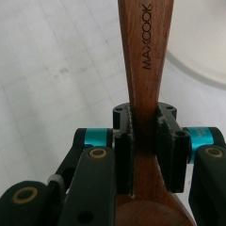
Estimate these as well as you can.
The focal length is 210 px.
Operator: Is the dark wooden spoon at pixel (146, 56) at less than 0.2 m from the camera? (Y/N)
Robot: Y
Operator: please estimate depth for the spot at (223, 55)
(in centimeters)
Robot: The z-distance from the camera to the spot at (223, 55) is 20.1 cm.
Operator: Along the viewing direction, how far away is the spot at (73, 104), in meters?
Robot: The spot at (73, 104) is at a depth of 0.208 m.
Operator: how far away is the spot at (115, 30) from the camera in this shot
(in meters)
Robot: The spot at (115, 30) is at a depth of 0.225 m.
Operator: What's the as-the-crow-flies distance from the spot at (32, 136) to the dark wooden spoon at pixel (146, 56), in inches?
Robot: Taking depth into account, the spot at (32, 136) and the dark wooden spoon at pixel (146, 56) are 6.3 in apart.
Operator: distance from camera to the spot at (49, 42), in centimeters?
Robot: Along the camera's viewing axis, the spot at (49, 42) is 22.5 cm out.
